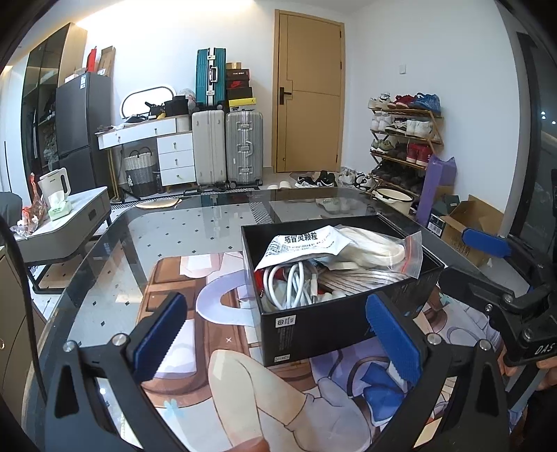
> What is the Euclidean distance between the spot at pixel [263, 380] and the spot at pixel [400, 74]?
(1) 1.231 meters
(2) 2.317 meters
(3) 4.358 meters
(2) 2.317 meters
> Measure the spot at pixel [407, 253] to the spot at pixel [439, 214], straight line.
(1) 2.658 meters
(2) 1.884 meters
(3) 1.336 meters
(3) 1.336 meters
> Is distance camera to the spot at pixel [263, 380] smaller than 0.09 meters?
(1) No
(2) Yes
(1) No
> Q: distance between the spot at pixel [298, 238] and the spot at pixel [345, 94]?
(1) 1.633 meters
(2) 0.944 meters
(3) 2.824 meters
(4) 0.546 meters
(3) 2.824 meters
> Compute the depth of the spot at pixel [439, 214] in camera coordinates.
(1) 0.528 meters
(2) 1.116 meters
(2) 1.116 meters
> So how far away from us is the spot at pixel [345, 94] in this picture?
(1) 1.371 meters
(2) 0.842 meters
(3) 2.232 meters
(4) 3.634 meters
(3) 2.232 meters
